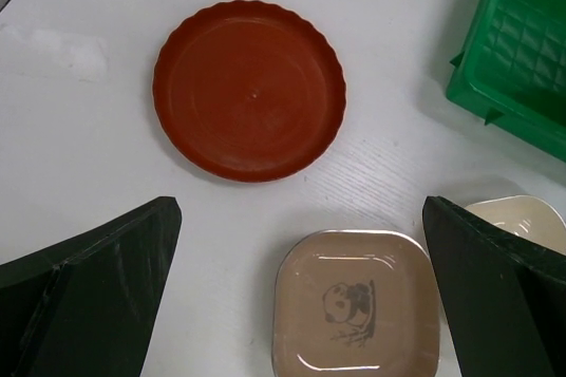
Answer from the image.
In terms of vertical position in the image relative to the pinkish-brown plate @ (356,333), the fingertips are further up.
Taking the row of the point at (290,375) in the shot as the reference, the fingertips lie above it.
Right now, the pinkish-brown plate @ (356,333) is 0.258 m from the gripper tips.
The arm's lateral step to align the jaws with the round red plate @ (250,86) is 0.054 m to the left.
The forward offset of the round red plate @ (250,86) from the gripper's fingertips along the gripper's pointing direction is 0.215 m.
